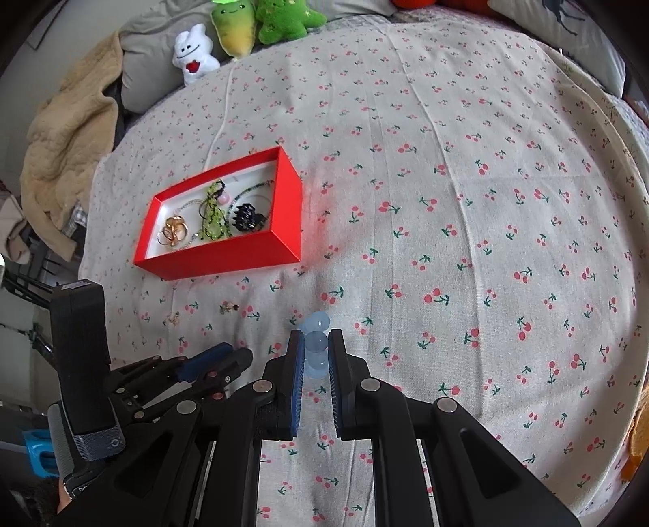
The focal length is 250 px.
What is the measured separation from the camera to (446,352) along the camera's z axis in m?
0.154

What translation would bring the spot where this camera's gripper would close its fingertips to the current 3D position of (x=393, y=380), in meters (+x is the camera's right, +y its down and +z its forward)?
(0.052, 0.038, 0.029)

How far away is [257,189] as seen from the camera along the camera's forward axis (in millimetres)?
216

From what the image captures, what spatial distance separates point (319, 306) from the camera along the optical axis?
0.641 ft

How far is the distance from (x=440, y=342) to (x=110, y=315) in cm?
44.3

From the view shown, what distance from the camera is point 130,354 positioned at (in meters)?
0.254

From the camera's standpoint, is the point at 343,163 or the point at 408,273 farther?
the point at 343,163

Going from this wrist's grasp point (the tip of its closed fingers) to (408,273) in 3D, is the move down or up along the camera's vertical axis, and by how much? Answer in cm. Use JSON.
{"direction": "up", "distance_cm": 3.7}

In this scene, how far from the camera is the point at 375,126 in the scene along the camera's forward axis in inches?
9.26

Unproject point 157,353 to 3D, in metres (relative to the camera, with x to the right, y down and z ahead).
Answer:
(-0.188, 0.092, 0.238)

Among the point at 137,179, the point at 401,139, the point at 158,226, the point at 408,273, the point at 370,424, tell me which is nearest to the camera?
the point at 370,424

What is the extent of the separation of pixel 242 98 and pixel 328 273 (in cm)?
35.7

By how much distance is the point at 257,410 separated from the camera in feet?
0.224

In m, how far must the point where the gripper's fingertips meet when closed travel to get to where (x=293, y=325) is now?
0.075

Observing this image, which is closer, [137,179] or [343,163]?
[343,163]

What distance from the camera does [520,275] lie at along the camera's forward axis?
148 millimetres

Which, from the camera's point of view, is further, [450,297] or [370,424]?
[450,297]

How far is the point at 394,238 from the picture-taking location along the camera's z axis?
191 mm

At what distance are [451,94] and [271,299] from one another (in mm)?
329

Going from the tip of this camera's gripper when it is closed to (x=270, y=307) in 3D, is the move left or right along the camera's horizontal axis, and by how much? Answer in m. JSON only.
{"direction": "left", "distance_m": 0.042}

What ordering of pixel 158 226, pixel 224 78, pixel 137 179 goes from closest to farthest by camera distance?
pixel 158 226, pixel 224 78, pixel 137 179

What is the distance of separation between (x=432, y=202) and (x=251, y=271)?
175 mm

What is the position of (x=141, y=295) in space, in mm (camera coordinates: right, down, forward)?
(-234, 28, 270)

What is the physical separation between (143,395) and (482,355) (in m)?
0.250

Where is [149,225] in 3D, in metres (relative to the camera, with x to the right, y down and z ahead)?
(-0.200, -0.059, 0.245)

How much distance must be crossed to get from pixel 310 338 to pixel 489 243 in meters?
0.159

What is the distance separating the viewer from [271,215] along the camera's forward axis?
17.4 centimetres
